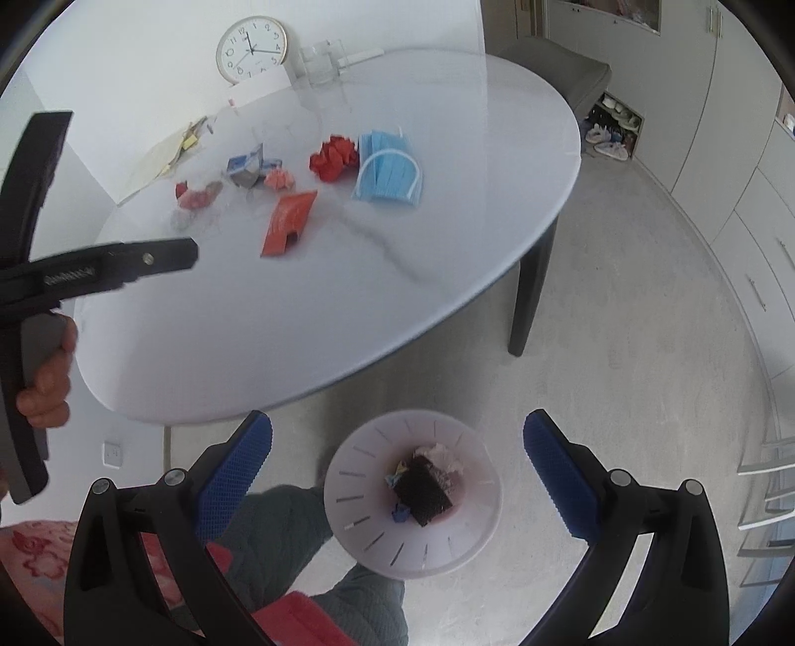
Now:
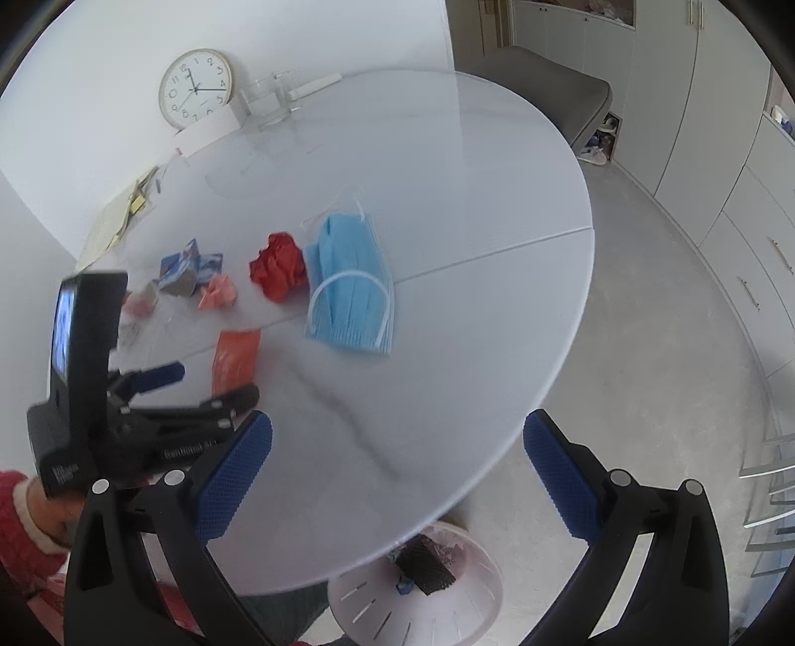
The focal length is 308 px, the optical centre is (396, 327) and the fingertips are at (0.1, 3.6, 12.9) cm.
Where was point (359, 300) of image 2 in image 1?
[397, 169]
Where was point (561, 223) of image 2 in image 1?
[555, 149]
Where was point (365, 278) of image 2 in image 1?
[403, 156]
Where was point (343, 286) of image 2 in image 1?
[386, 159]
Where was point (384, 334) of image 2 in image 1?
[414, 190]
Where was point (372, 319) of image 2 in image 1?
[406, 181]
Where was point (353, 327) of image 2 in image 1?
[391, 185]
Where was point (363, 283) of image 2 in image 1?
[401, 159]
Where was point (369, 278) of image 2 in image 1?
[406, 156]
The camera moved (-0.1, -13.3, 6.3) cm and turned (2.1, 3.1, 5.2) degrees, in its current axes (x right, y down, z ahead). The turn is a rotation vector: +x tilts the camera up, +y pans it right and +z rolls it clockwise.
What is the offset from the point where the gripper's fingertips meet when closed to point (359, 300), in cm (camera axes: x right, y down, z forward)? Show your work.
Same point in image 1: (397, 169)
Lens distortion: too large to triangulate
Depth by eye ≈ 23.0 cm
Right of the camera = (x − centre x) × depth / focal length = (359 − 396) × 23.0 / 308 = -2.8 cm
Down from the camera = (y − centre y) × depth / focal length = (300 − 327) × 23.0 / 308 = -2.0 cm
From the fingertips = (right, down, depth) − fingertips = (-2.8, -2.0, 23.0) − (0.1, 3.6, 12.9) = (-2.9, -5.6, 10.1) cm
Between the fingers? no
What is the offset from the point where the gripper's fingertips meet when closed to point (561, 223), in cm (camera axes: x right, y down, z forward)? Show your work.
Same point in image 1: (555, 149)
Lens distortion: too large to triangulate
Depth by eye ≈ 26.8 cm
Right of the camera ≈ 16.9 cm
Down from the camera ≈ -10.5 cm
From the fingertips = (right, down, depth) − fingertips = (16.9, -10.5, 26.8) − (0.1, 3.6, 12.9) = (16.8, -14.1, 13.9) cm
Between the fingers? no
